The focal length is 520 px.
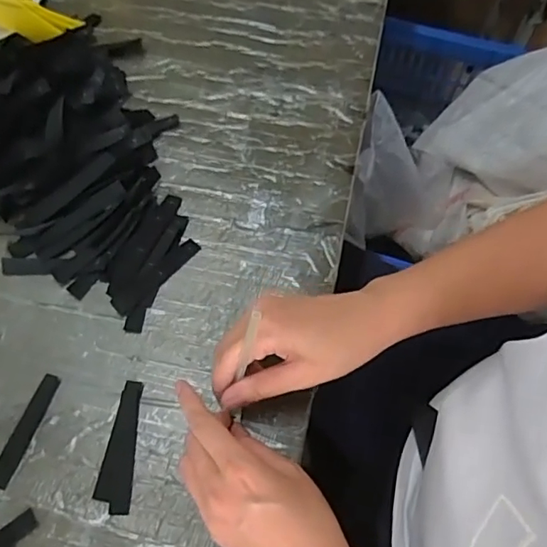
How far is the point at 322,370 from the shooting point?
342 millimetres

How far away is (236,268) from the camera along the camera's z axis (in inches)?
17.58

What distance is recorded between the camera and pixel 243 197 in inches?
18.90

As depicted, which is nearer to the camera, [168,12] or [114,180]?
[114,180]

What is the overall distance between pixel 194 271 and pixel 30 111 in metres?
0.209

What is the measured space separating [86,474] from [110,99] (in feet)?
1.140

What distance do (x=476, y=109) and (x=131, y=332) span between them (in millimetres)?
575

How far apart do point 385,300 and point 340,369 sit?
0.055 meters

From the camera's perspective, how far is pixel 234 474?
301 mm

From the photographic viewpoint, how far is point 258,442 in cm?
36.1

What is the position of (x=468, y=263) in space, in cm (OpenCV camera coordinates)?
(13.1, -0.4, 36.2)

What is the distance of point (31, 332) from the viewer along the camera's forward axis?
418 mm

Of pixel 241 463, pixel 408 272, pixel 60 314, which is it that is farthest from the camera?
pixel 60 314

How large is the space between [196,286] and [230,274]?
0.102 feet

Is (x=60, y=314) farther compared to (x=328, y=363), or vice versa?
(x=60, y=314)

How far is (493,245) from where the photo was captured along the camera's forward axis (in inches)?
14.46

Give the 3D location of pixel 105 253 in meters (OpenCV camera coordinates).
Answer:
(-0.148, -0.014, 0.447)

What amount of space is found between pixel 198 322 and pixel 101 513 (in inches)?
6.49

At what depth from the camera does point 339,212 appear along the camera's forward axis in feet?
1.550

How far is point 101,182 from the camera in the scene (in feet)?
1.529

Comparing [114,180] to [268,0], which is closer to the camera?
[114,180]

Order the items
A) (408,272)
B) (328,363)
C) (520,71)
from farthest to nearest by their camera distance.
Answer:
1. (520,71)
2. (408,272)
3. (328,363)

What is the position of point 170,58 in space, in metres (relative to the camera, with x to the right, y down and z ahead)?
(-0.108, -0.215, 0.554)
